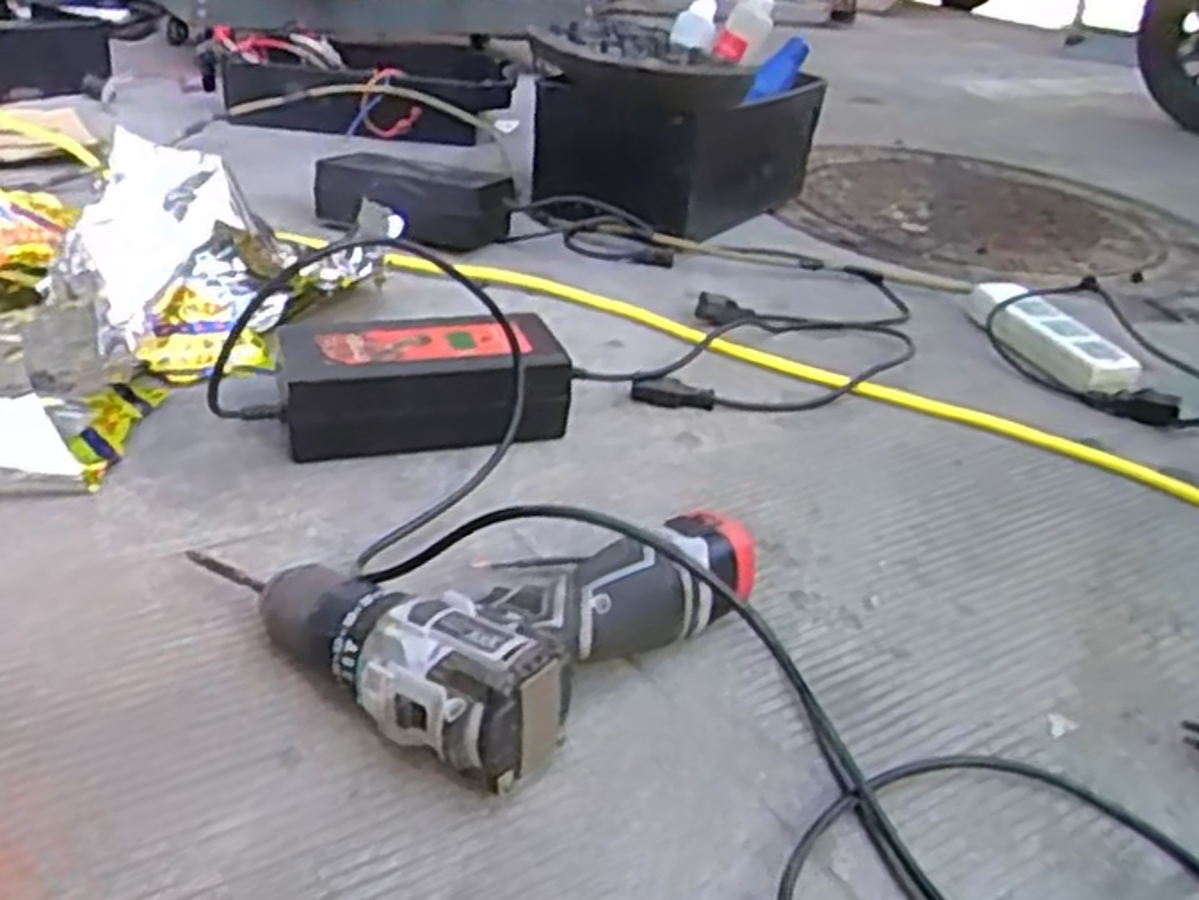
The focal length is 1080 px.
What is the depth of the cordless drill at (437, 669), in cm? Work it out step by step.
Opposite edges: (200, 566), (738, 523)
Physical size ≈ 26.1 cm
Apparent size = √((738 - 200)² + (566 - 523)²) = 540 px
Depth = focal length × physical size / apparent size = 1080 × 26.1 / 540 = 52.2 cm
